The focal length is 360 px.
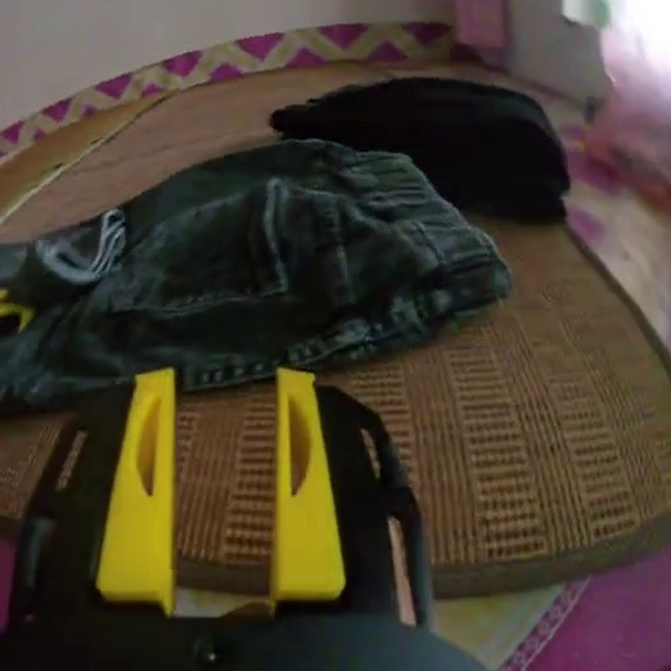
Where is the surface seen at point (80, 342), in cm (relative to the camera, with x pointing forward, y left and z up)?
(24.8, 20.7, -0.2)

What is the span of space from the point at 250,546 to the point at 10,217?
84.6cm

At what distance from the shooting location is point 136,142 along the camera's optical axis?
75.8 cm

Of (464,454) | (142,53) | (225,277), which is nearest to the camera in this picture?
(464,454)

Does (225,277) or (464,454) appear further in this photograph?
(225,277)

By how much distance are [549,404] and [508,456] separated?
51 millimetres

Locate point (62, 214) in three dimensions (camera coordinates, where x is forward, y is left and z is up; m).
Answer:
(0.497, 0.460, 0.231)

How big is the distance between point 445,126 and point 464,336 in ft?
0.752

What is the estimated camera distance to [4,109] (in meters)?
1.270

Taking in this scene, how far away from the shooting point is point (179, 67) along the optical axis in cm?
135.8

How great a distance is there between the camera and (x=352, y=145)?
15.37 inches

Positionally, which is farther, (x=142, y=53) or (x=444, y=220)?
(x=142, y=53)

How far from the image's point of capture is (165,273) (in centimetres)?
29.8

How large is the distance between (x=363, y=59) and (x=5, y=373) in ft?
5.808

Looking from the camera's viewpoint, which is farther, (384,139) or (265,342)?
(384,139)

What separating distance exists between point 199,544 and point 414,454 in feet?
0.426

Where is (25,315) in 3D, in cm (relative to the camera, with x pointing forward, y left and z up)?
(27.3, 30.5, 2.8)

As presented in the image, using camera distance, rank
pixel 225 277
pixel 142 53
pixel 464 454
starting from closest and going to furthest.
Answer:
1. pixel 464 454
2. pixel 225 277
3. pixel 142 53

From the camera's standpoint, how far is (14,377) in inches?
8.88

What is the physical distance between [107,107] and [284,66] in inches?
36.24

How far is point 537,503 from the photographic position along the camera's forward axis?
0.177 meters

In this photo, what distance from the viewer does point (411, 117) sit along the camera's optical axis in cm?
36.2

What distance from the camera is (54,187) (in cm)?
63.0
